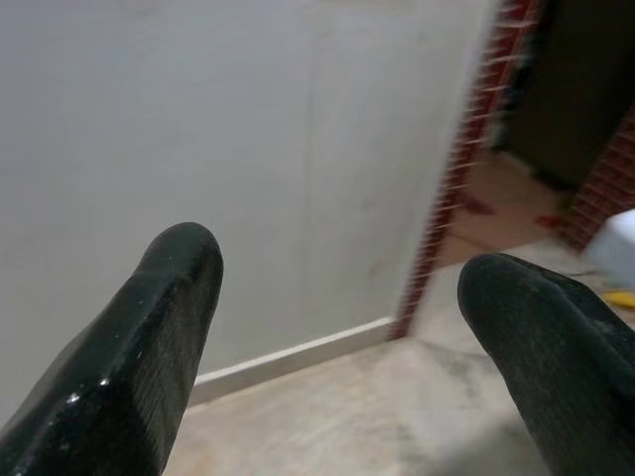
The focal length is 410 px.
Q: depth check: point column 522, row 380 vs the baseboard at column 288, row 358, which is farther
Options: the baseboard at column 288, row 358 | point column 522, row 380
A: the baseboard at column 288, row 358
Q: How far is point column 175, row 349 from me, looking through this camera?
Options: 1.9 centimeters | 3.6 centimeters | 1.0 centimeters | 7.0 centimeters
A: 7.0 centimeters
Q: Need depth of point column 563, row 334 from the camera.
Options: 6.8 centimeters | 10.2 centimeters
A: 6.8 centimeters
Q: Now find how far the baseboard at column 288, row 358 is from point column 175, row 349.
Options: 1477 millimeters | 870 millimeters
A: 870 millimeters
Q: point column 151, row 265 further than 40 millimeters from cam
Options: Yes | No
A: Yes
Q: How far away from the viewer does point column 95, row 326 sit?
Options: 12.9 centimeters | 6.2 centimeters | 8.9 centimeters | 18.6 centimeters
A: 6.2 centimeters
